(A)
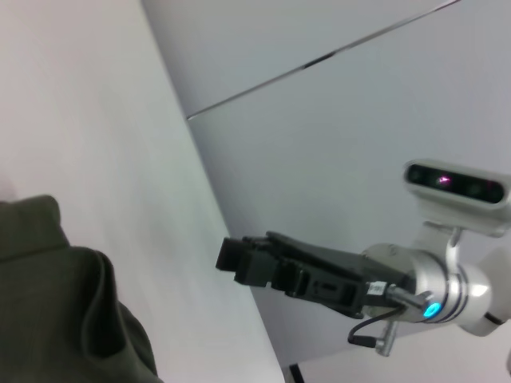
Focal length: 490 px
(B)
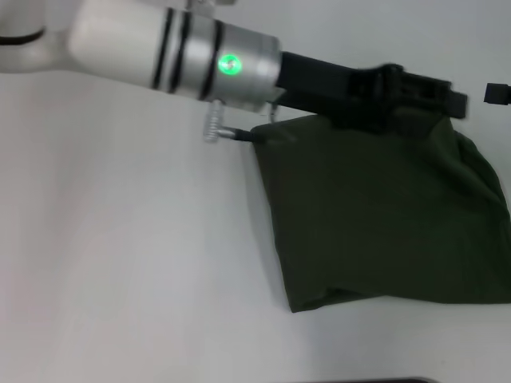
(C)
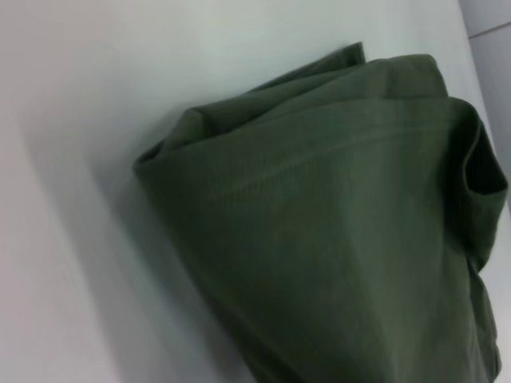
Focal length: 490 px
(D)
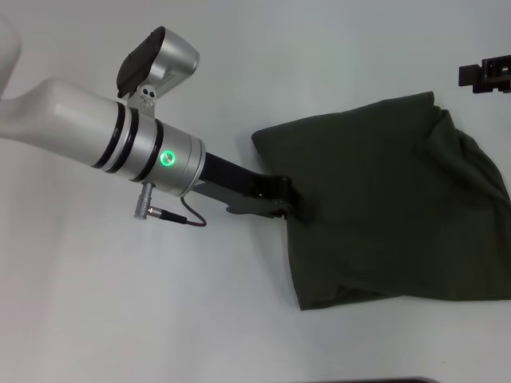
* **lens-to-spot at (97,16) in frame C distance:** 171 mm
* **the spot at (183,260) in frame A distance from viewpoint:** 500 mm
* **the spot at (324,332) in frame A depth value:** 682 mm
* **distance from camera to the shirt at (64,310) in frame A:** 247 mm
